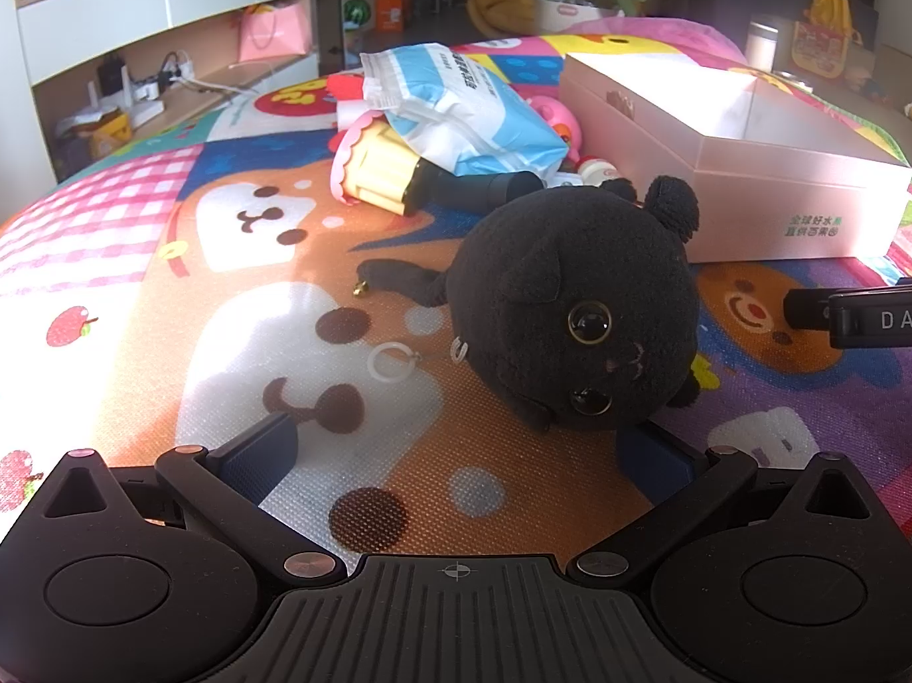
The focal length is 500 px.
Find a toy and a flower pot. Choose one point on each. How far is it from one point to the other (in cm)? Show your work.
Toy: pixel (570, 292), depth ~ 11.2 cm
Flower pot: pixel (555, 16), depth ~ 115.7 cm
Offset across the image ~ 79.5 cm
Depth offset = 115.7 - 11.2 = 104.5 cm
Straight-line distance = sqrt(offset across the image**2 + depth offset**2) = sqrt(79.5**2 + 104.5**2) = 131.3 cm
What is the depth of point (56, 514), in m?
0.06
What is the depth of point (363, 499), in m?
0.14
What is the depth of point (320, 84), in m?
0.46
